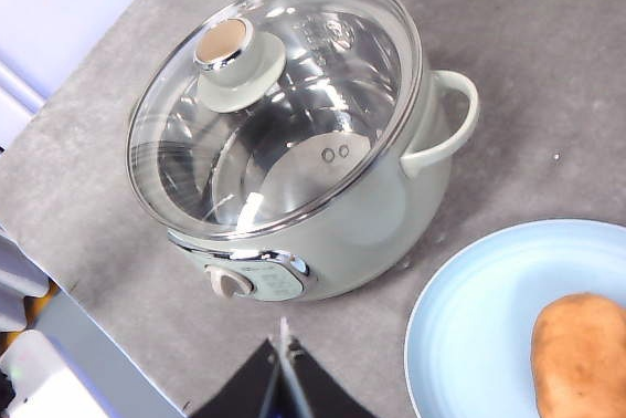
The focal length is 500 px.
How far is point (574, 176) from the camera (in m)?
0.389
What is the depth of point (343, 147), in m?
0.464
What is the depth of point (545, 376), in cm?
29.2
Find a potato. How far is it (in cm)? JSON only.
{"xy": [580, 372], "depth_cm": 28.4}
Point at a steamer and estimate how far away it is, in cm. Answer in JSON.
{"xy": [360, 227], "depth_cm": 34.0}
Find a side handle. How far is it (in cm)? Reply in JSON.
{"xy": [473, 108], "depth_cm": 31.1}
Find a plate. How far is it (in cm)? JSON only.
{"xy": [470, 353], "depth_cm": 36.1}
